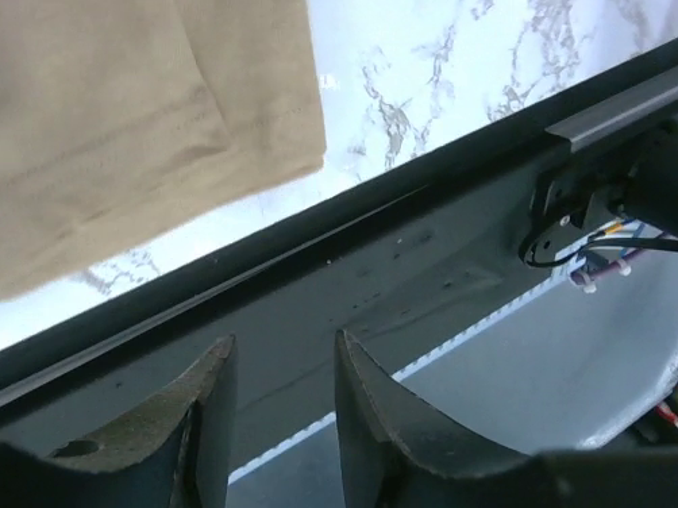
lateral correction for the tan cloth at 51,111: 7.1 cm left
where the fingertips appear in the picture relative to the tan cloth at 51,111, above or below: below
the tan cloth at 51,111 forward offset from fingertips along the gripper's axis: 6.4 cm
